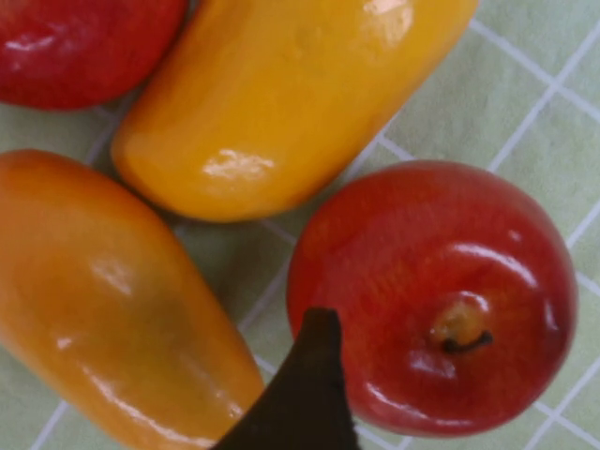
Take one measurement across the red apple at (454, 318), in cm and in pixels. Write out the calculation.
True size ≈ 7.6 cm
Edge pixels: (347, 184), (525, 408)
Size in pixels = √((525 - 347)² + (408 - 184)²) = 286 px
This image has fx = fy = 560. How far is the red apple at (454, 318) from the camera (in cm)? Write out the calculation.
Distance from the camera = focal length × true size / size in pixels = 560 × 7.6 / 286 = 14.9 cm
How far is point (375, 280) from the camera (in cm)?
14.4
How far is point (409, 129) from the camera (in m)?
0.193
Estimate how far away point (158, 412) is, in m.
0.164
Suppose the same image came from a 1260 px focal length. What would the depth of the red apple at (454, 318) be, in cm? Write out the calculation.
Distance from the camera = focal length × true size / size in pixels = 1260 × 7.6 / 286 = 33.5 cm
